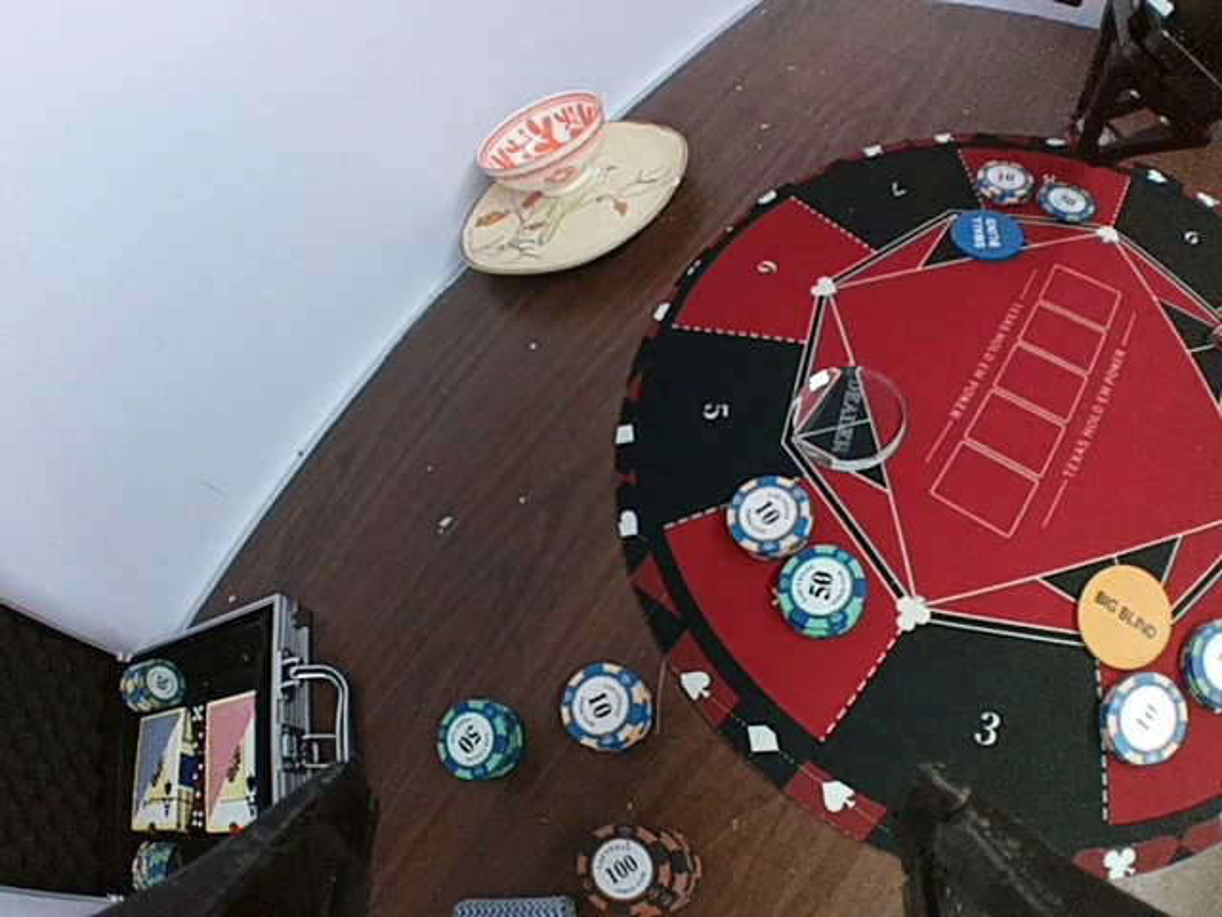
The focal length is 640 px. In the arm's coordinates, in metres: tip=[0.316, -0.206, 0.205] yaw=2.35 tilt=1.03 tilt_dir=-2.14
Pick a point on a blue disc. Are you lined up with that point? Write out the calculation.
Blue disc: pixel (982, 234)
Spot straight below the gripper: (789, 825)
Offset right in the picture ≈ 0.171 m
Offset up in the picture ≈ 0.314 m
Picture right, in the arm's axes = (cos(yaw), sin(yaw)) = (cos(2.35), sin(2.35)) = (-0.703, 0.711)
Picture up, in the arm's axes = (-sin(yaw), cos(yaw)) = (-0.711, -0.703)
Move = offset right × picture right + offset up × picture up = 0.171 × (-0.703, 0.711) + 0.314 × (-0.711, -0.703) = (-0.343, -0.099) m
New position = tip + move = (0.316, -0.206) + (-0.343, -0.099) = (-0.027, -0.305) m
Length of the move = √((-0.343)² + (-0.099)²) = 0.357 m
Lined up (within 0.02 m)? 0.357 ≥ 0.02, so no
